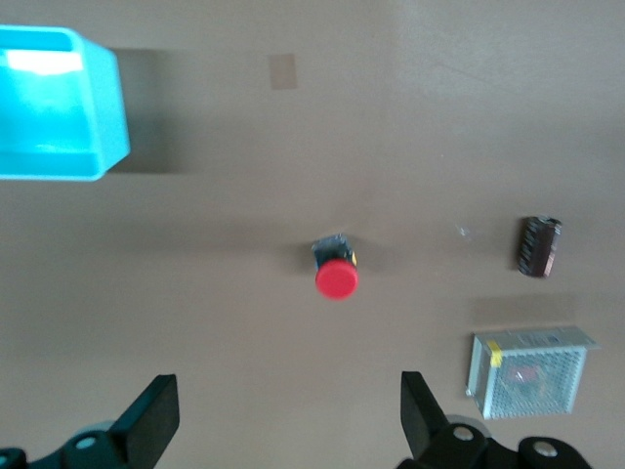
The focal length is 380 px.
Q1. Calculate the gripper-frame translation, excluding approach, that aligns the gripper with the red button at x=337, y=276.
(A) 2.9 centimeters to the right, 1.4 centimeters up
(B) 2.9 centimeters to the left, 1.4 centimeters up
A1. A

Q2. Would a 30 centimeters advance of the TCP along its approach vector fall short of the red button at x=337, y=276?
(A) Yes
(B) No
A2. B

